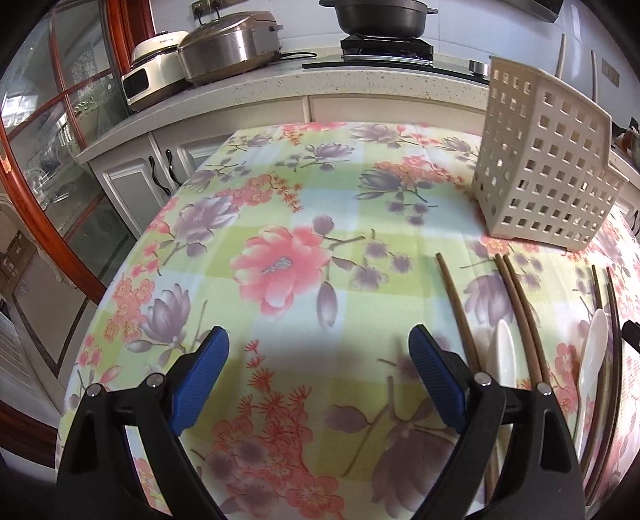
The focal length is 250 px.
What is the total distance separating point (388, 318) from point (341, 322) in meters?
0.030

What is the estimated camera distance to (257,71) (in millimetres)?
464

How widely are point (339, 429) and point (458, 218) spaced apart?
194 mm

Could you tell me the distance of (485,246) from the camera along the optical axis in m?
0.174

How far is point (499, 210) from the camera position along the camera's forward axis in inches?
6.19

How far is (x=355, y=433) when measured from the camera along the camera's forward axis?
0.348 feet

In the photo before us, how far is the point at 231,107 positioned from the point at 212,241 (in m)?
0.315

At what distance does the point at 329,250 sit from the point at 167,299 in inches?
5.45

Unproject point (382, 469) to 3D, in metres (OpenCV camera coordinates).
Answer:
(0.033, 0.105, 0.091)

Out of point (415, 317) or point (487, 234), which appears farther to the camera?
point (487, 234)

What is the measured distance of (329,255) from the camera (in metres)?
0.184

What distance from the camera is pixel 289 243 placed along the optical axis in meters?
0.197

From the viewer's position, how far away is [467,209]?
0.204 m

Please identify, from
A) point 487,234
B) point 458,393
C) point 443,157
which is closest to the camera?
point 458,393

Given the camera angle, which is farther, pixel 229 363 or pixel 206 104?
pixel 206 104

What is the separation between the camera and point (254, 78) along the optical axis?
33.8cm

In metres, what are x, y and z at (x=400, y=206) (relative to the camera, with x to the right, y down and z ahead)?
(0.074, -0.052, 0.213)
